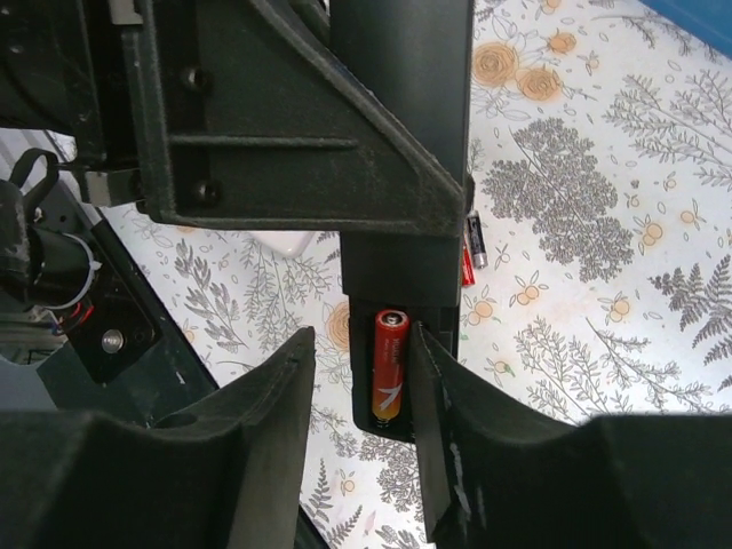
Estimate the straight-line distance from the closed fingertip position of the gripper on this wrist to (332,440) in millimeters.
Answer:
212

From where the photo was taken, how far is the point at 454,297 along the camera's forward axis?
5.30 inches

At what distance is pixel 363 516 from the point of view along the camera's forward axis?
321 millimetres

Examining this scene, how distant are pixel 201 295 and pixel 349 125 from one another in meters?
0.293

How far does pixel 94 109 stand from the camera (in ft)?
0.369

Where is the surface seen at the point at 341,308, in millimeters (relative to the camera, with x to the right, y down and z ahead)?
(-19, 22, 349)

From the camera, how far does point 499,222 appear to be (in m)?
0.338

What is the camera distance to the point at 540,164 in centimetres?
33.9

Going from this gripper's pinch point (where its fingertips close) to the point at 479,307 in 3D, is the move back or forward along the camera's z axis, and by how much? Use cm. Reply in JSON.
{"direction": "forward", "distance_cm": 18.1}

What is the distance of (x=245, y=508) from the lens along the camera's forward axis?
65 millimetres

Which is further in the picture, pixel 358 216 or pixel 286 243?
pixel 286 243

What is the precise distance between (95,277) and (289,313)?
178 millimetres

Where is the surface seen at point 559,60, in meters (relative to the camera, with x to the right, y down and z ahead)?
(0.152, -0.172, 0.350)

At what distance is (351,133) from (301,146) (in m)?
0.014

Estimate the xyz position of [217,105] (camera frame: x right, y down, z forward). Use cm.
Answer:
(-4.1, -4.8, 12.2)

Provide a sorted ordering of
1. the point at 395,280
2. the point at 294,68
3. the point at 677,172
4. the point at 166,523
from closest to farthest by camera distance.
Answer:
the point at 166,523
the point at 294,68
the point at 395,280
the point at 677,172

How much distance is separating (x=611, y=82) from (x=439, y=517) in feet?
1.190

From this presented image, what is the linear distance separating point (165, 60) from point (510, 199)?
27.9cm

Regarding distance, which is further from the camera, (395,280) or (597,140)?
(597,140)

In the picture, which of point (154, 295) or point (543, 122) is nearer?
point (543, 122)

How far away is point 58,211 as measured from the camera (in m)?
0.407

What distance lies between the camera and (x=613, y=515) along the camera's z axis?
0.034m

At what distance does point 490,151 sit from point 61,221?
381 mm

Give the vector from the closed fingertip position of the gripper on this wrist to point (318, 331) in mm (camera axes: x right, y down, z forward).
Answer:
(-36, 21, 200)

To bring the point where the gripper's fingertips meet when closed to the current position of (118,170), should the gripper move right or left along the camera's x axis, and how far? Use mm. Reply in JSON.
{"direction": "left", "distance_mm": 63}

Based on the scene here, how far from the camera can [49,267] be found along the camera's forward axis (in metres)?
0.338

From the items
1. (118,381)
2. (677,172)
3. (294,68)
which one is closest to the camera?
(294,68)
